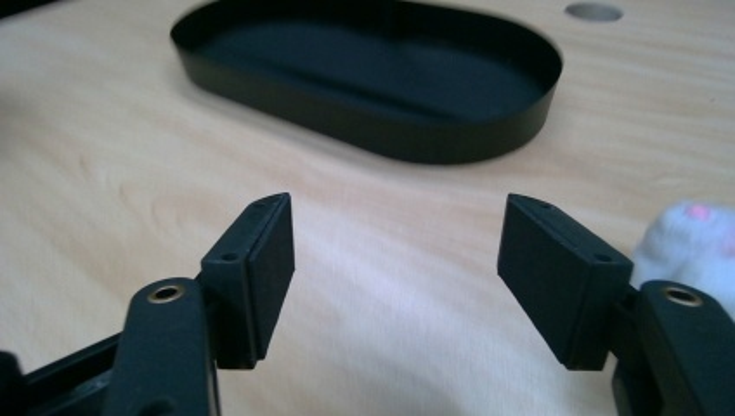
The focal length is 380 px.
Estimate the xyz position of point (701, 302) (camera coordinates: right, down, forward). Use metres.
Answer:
(0.055, 0.016, 0.062)

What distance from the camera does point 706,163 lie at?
0.202 meters

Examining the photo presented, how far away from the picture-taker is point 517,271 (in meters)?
0.094

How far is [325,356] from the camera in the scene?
0.462 ft

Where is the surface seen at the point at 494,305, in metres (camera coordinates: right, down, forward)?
(0.052, 0.040, 0.151)

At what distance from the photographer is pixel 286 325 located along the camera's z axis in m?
0.150

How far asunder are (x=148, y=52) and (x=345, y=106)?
241mm

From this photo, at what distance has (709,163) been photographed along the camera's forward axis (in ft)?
0.663

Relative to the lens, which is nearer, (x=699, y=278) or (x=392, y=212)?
(x=699, y=278)

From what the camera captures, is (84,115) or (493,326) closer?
(493,326)

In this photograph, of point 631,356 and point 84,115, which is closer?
point 631,356

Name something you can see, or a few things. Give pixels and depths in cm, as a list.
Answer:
- toy (694, 236): 11.1 cm
- tray (486, 143): 20.0 cm

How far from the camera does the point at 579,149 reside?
21.5cm

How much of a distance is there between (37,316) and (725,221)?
9.96 inches

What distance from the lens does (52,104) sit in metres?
0.280

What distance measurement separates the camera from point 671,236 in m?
0.115

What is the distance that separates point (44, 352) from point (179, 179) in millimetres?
101

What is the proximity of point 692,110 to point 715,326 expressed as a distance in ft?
0.818
